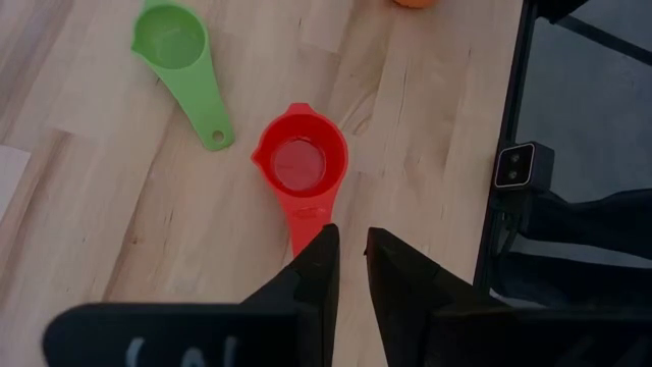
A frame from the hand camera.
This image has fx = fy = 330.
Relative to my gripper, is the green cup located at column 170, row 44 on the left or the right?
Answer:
left
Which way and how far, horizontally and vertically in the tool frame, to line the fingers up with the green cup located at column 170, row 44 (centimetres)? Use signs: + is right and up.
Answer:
[-15.6, 7.6]
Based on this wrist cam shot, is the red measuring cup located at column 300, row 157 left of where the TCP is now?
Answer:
yep
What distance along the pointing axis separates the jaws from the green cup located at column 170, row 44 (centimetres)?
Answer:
23.3
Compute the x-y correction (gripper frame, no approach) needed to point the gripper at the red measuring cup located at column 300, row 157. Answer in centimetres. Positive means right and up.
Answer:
[-3.8, -2.6]
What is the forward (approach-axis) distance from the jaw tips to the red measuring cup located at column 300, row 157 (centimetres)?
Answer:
21.1
